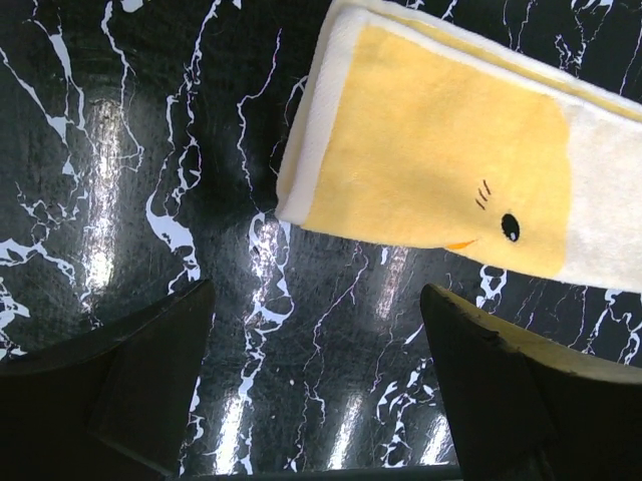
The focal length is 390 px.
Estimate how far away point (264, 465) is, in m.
0.28
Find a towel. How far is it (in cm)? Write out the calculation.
Position in the image: (435, 137)
Opposite edges: (456, 251), (498, 44)
Span in pixels = √((498 - 456)² + (251 - 44)²) = 211 px
Real span ≈ 12.0 cm
Depth = focal length · real span / span in pixels = 390 · 12.0 / 211 = 22.2 cm
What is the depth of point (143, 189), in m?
0.20
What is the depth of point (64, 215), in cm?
19.3
